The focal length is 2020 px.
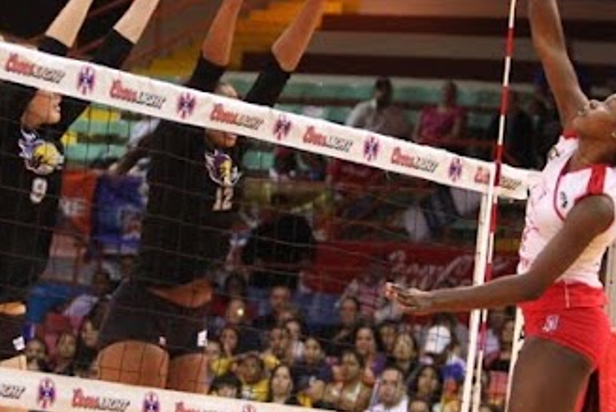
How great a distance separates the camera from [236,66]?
85.0 feet

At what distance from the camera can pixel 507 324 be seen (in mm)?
15736

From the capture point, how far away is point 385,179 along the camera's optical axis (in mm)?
20327

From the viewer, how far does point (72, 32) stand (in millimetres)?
8472

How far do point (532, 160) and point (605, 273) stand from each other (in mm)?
9933

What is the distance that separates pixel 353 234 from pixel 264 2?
8774 mm

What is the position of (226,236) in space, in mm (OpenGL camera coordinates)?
(-362, -135, -9032)

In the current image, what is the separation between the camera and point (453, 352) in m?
16.3

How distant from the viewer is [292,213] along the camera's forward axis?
1724 cm

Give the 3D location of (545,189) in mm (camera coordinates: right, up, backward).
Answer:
(915, 65, -7815)

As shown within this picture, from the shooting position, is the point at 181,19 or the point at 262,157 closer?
the point at 262,157

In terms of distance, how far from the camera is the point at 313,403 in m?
15.0

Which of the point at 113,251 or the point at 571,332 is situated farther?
the point at 113,251

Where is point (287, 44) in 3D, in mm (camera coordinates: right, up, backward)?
(-88, 690, -8619)

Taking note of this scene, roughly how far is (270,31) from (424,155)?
17.5 m

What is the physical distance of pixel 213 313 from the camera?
17.3 m

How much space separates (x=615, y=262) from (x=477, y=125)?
41.6ft

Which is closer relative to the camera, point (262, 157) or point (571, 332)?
point (571, 332)

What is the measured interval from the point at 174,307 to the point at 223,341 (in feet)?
21.6

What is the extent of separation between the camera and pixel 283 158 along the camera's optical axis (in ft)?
65.9

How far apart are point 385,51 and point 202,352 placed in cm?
1683

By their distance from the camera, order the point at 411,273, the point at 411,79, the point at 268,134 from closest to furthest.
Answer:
the point at 268,134 < the point at 411,273 < the point at 411,79

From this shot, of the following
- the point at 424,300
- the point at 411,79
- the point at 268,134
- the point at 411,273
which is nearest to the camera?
the point at 424,300
